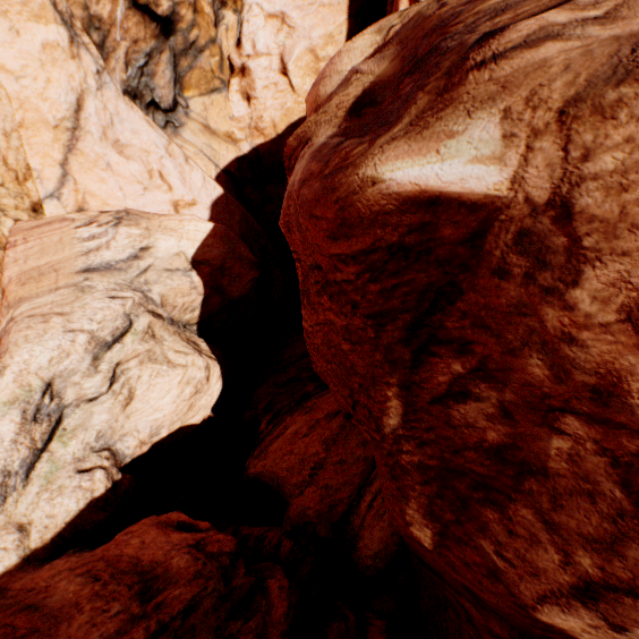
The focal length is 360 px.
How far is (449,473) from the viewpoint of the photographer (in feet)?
17.9

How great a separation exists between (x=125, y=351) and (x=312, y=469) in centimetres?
717

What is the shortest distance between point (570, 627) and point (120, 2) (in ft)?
81.0

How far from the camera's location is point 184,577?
6636mm

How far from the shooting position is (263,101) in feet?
75.4

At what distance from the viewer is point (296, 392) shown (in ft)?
49.5

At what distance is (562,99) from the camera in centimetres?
387

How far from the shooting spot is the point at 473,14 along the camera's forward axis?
6.80 metres

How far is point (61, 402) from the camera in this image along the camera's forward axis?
851 cm

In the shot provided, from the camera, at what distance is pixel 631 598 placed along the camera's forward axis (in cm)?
404

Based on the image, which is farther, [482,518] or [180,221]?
[180,221]

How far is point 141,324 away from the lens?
10.1 m

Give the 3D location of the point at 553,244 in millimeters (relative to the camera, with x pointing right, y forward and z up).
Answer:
(2310, 3642, 742)

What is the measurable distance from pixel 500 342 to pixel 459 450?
1874 millimetres

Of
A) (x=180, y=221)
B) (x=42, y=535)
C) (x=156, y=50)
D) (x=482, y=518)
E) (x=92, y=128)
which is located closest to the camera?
(x=482, y=518)

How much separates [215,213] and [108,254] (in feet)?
21.1

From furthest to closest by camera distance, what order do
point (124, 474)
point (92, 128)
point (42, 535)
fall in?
point (92, 128)
point (124, 474)
point (42, 535)

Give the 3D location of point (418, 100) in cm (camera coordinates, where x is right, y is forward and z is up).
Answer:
(142, 528, 314)

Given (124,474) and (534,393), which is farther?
(124,474)

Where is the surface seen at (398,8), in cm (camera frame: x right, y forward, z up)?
(411, 1934, 1627)

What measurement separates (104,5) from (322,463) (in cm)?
2098

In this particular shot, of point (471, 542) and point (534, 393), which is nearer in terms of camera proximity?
point (534, 393)

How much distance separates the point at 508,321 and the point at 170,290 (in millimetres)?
9821
